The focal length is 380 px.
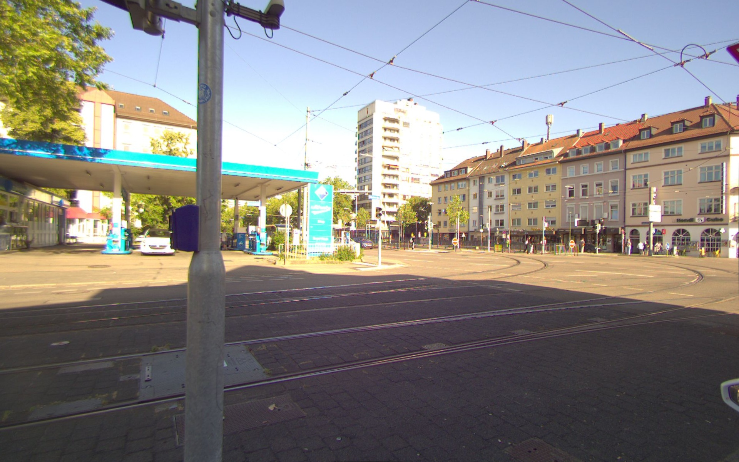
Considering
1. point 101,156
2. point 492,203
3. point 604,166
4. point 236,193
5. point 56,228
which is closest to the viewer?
point 101,156

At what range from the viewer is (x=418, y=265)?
1814 cm

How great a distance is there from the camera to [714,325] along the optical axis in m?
6.09

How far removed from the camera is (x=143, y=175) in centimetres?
2400

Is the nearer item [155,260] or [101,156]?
[155,260]

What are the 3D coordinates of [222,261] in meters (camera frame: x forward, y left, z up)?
(17.30, 6.84, -1.24)

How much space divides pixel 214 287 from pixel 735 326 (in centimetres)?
1037

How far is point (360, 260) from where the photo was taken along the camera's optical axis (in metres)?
20.1

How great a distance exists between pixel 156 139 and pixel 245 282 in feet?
162

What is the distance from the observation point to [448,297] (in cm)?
830

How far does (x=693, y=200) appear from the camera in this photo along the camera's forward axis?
47.8 meters

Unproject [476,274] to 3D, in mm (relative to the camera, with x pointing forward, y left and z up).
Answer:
(13189, -3619, -1365)

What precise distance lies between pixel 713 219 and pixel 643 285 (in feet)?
159

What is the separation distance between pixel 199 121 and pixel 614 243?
2601 inches

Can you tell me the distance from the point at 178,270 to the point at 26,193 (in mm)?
20134

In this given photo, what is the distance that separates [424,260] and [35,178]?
2722cm

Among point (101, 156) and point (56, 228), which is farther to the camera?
point (56, 228)

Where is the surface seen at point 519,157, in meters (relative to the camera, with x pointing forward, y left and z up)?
(70.88, -27.58, 13.76)

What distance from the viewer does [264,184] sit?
1011 inches

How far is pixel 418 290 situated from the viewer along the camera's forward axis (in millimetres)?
9369

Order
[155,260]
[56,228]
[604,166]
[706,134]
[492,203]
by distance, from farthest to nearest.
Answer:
[492,203]
[604,166]
[706,134]
[56,228]
[155,260]

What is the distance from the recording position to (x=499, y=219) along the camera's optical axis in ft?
253

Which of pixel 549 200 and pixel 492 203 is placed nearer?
pixel 549 200
